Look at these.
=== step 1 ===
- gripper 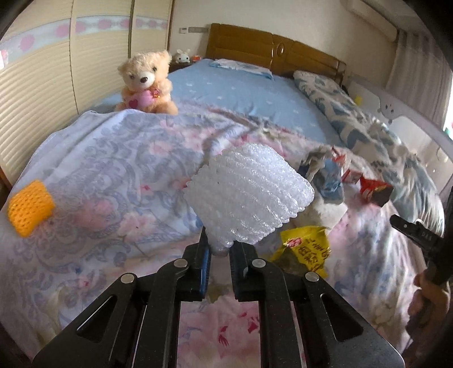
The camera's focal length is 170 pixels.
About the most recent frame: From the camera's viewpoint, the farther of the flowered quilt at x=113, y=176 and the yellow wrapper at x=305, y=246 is the flowered quilt.
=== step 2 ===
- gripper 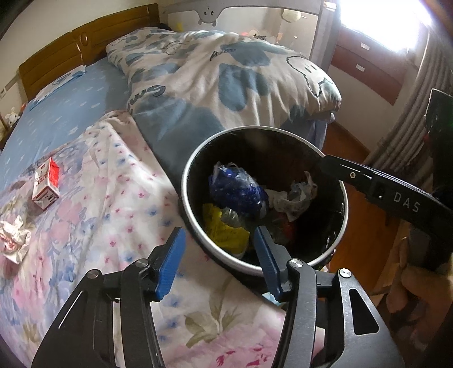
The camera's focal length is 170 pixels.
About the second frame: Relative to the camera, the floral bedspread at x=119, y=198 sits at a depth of 19 centimeters.
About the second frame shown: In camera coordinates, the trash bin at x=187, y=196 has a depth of 17 centimeters.
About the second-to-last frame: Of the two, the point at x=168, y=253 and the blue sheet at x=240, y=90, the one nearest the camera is the point at x=168, y=253.
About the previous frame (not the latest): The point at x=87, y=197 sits 19 centimeters from the camera.
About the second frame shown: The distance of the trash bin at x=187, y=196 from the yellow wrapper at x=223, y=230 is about 6 centimeters.
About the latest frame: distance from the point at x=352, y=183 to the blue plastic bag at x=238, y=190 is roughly 12 centimeters
